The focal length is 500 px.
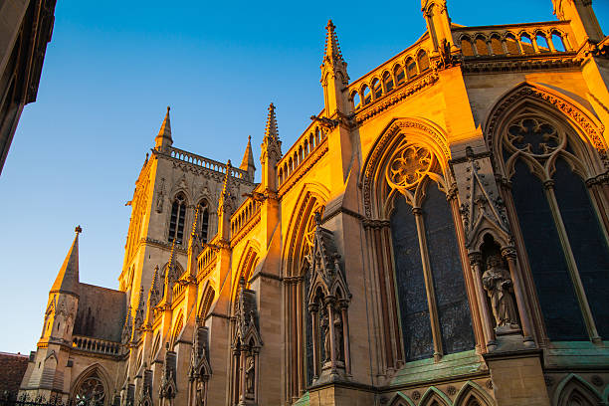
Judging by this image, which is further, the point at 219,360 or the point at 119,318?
the point at 119,318

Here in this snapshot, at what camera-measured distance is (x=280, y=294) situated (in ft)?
52.1

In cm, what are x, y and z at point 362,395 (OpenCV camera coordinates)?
(122, 404, 1040)

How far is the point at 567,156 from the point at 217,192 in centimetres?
4049

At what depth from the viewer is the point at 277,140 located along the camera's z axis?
19734mm

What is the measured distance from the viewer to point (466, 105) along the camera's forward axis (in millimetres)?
11305

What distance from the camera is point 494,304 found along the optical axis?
8664 millimetres

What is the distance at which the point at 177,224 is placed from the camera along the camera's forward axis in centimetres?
4541

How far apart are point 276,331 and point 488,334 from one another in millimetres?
8045

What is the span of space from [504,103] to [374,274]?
5032 millimetres

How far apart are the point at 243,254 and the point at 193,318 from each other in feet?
18.4

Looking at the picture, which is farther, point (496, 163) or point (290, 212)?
point (290, 212)

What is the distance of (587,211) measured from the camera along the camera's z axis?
10391 millimetres

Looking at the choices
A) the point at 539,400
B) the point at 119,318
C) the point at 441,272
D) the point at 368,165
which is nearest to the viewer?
the point at 539,400

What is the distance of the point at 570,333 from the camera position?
9.35 metres

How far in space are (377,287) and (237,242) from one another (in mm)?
9771

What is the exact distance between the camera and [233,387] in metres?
17.9

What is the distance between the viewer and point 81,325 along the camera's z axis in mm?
41219

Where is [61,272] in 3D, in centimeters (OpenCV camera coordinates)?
(-1879, 534, 3831)

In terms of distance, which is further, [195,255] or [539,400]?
[195,255]

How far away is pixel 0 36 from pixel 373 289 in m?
8.94

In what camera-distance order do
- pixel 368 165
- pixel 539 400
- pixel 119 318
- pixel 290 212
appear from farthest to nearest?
1. pixel 119 318
2. pixel 290 212
3. pixel 368 165
4. pixel 539 400

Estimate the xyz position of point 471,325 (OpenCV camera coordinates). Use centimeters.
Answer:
(340, 251, 1013)
